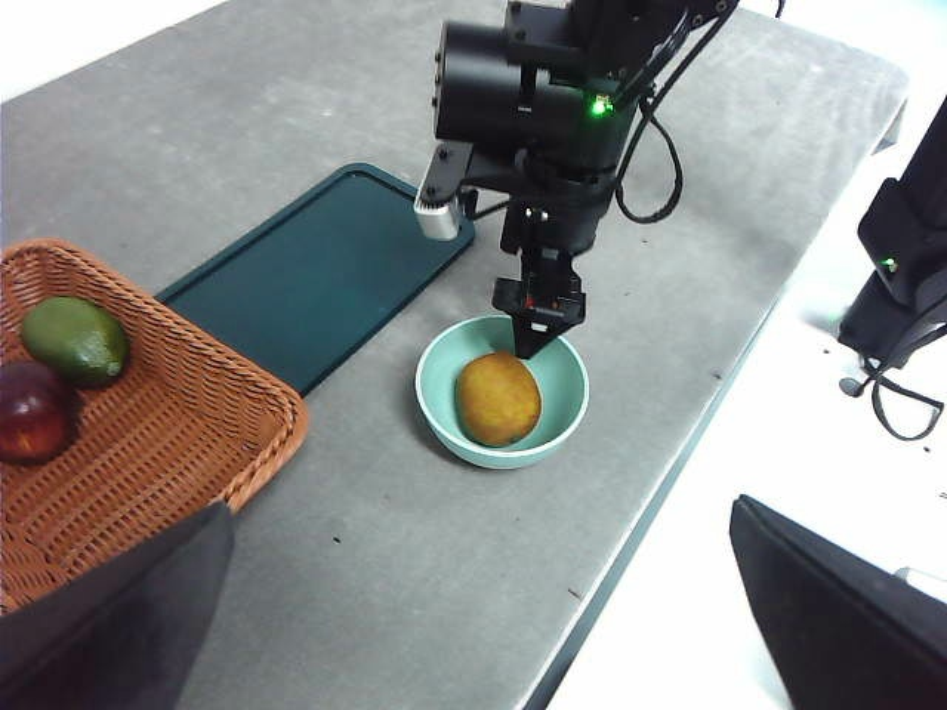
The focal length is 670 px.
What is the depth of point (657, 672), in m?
0.411
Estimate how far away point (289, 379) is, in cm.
51.9
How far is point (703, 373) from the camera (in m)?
0.548
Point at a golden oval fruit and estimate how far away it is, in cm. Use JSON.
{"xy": [497, 397], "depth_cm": 47.0}
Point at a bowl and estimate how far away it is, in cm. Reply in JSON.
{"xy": [564, 431], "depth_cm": 45.5}
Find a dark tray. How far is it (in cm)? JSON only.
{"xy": [318, 272], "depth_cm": 59.1}
